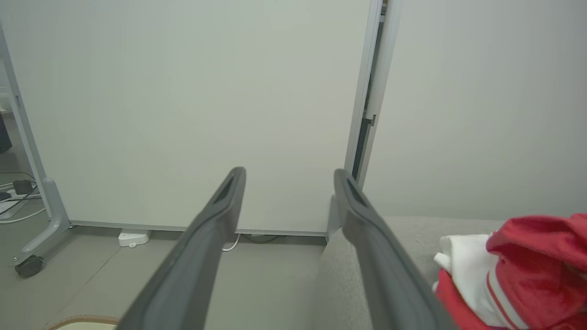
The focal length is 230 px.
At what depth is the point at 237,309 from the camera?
597 mm

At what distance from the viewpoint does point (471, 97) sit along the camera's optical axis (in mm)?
612

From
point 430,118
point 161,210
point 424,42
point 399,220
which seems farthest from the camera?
point 161,210

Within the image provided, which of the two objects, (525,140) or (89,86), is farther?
(525,140)

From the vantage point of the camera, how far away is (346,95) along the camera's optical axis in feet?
2.01

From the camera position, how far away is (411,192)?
0.73 meters

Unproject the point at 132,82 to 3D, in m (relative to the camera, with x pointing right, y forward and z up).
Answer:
(-0.425, 0.588, 0.218)

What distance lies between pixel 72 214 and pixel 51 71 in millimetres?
476

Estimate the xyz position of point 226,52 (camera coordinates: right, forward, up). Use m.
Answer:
(-0.166, 0.566, 0.283)

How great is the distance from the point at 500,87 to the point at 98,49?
3.574 ft

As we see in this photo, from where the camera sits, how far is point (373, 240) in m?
0.07

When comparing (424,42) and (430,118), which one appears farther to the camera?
(430,118)

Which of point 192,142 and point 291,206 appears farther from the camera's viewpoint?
point 291,206

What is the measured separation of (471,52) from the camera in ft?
1.86

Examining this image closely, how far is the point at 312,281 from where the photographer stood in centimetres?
69.3

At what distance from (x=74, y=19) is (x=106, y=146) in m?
0.34

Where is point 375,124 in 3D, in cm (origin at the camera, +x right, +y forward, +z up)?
(24.3, 64.3, 11.2)

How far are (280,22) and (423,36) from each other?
36.5 cm

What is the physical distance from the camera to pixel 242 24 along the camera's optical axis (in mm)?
542

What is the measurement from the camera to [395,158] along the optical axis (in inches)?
27.01

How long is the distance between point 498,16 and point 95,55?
1.04 m

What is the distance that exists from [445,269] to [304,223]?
544mm

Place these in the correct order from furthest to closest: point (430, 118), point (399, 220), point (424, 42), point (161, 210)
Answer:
point (161, 210)
point (430, 118)
point (424, 42)
point (399, 220)
